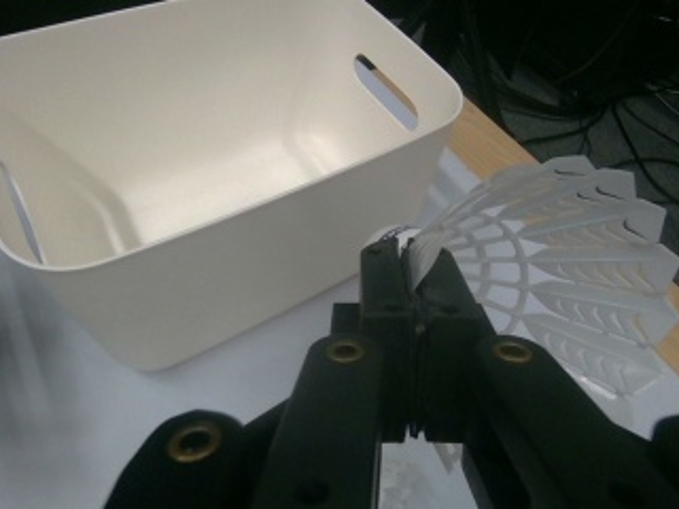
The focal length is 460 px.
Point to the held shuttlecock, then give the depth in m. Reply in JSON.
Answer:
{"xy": [567, 255], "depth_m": 0.142}

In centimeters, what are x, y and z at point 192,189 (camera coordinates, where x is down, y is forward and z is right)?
(-5.6, 40.6, -12.8)

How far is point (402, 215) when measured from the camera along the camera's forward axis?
12.76 inches

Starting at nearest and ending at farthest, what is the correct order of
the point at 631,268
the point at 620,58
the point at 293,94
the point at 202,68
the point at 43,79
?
1. the point at 631,268
2. the point at 43,79
3. the point at 202,68
4. the point at 293,94
5. the point at 620,58

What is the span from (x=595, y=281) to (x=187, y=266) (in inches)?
6.91

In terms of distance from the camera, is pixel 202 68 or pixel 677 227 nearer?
pixel 202 68

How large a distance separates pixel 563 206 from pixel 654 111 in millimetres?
1858

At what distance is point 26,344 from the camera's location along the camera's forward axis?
321 millimetres

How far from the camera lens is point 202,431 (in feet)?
0.193

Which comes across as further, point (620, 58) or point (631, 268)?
point (620, 58)

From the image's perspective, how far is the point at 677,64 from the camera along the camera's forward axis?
5.469 ft

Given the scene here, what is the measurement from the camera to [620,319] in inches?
5.24

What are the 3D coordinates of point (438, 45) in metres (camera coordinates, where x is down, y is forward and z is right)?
(-0.680, 1.483, 0.321)

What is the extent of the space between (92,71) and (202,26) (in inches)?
3.18

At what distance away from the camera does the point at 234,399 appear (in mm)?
310

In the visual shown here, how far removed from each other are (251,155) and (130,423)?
244 mm

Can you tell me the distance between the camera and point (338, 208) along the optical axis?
10.36 inches

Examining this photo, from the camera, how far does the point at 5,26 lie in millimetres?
1060
